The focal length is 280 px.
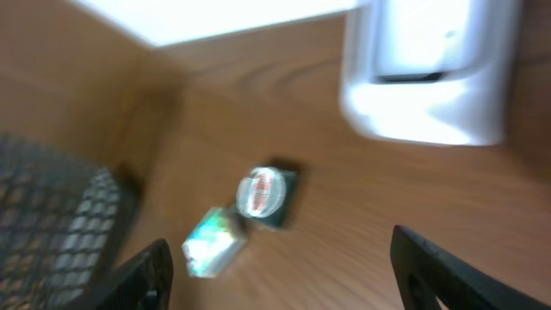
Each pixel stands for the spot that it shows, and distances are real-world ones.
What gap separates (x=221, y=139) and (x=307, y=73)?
16.5cm

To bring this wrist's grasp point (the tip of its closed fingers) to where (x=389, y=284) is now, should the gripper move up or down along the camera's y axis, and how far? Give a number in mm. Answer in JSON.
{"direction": "down", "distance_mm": 66}

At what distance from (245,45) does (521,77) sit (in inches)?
14.46

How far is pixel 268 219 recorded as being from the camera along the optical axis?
28.5 centimetres

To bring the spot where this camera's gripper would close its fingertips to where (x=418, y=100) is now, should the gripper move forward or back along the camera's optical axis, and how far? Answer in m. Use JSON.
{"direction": "forward", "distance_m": 0.085}

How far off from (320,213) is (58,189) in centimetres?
42.0

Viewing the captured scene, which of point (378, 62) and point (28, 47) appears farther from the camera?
point (28, 47)

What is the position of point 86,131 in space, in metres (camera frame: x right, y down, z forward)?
(-0.500, -0.060, 0.743)

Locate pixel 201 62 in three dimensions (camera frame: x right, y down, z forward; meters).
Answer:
(-0.144, -0.182, 0.557)

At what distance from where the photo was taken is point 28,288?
1.459ft

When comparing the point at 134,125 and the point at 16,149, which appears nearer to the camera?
the point at 16,149

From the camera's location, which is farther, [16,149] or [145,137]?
[145,137]

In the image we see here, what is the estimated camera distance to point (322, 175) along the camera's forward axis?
11.22 inches

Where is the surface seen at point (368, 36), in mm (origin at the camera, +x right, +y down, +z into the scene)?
(70, -86, 204)

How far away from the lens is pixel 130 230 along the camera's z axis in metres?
0.541

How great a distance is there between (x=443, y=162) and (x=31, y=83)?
2.765ft

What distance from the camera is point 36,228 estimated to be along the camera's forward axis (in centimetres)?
42.3

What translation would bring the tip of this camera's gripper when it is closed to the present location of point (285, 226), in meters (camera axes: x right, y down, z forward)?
(0.013, 0.042, 0.199)

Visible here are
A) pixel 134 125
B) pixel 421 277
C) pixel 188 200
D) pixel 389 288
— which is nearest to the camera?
pixel 421 277

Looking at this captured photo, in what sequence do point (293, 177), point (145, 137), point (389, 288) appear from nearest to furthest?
point (389, 288) → point (293, 177) → point (145, 137)

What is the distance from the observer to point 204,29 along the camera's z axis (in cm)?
56.1

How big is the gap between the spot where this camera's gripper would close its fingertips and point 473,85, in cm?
15.0

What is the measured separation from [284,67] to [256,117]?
7.7 centimetres

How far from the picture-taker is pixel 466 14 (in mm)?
162

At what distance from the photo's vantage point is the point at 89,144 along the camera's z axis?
0.753 m

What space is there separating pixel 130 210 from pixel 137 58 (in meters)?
0.471

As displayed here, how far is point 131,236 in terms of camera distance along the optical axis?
1.752 ft
